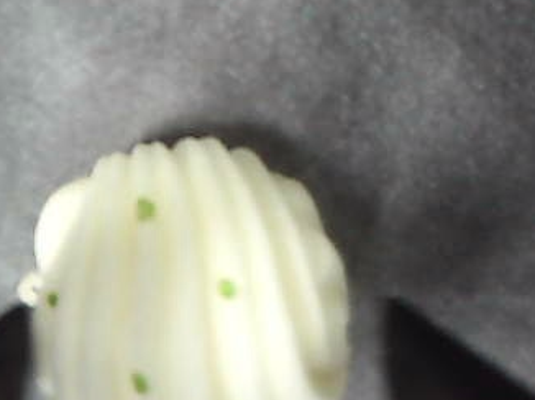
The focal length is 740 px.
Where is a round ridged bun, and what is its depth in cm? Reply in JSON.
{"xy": [184, 290], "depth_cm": 10.4}
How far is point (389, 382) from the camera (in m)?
0.116
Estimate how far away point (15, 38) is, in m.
0.133
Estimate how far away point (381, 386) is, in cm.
13.3
